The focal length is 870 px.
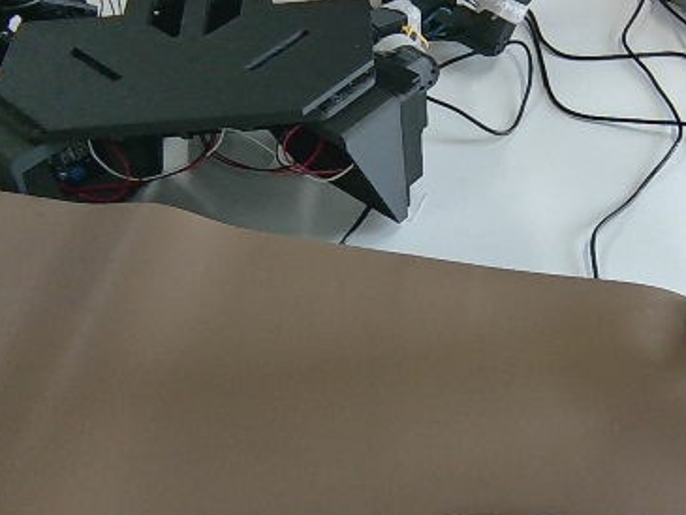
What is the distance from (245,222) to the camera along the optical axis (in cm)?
65.7

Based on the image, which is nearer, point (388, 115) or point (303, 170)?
point (388, 115)

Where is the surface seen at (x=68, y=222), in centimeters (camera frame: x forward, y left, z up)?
(53.5, 16.1, 2.1)

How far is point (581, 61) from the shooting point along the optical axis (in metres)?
0.723

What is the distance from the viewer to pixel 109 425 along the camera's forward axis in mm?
454

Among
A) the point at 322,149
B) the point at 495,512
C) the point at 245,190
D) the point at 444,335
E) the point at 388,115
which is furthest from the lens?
the point at 245,190

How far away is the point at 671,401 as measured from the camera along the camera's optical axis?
42.2cm

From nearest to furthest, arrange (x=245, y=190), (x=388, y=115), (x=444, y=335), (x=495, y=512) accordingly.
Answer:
(x=495, y=512)
(x=444, y=335)
(x=388, y=115)
(x=245, y=190)

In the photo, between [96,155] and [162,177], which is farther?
[162,177]

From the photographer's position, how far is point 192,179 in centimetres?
68.6

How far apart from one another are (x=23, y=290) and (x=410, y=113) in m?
0.271

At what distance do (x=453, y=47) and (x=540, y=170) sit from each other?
0.156 m

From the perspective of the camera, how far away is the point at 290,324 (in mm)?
476

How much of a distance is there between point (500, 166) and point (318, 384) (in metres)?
0.285

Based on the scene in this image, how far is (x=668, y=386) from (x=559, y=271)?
184mm

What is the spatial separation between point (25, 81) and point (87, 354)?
0.666ft

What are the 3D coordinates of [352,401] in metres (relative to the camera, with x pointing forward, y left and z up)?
(0.446, -0.005, -0.073)

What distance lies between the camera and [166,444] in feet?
1.459

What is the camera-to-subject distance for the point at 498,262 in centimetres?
61.2

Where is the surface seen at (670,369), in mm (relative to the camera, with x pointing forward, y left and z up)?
(432, -167, -58)

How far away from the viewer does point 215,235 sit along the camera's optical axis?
1.692 ft

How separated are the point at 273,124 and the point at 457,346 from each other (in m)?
0.185

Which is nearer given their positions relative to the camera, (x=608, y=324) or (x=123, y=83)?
(x=608, y=324)
